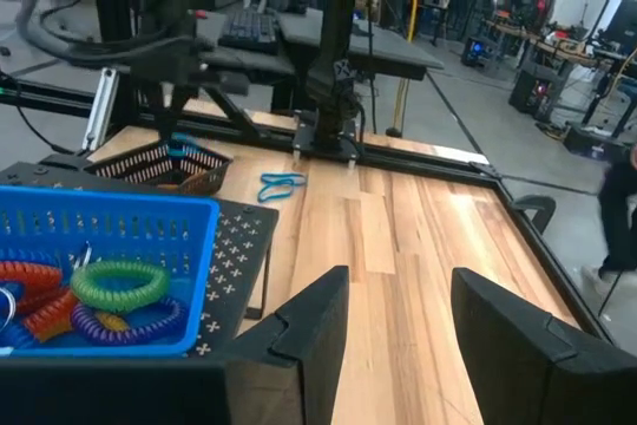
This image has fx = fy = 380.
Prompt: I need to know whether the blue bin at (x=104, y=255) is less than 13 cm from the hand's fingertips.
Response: No.

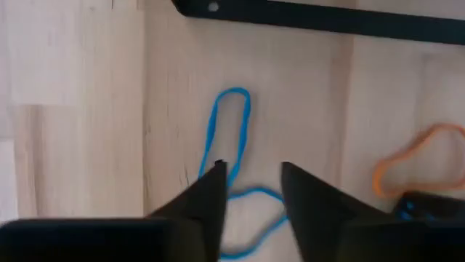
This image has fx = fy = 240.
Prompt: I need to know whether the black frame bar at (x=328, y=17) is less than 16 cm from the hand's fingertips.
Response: Yes.

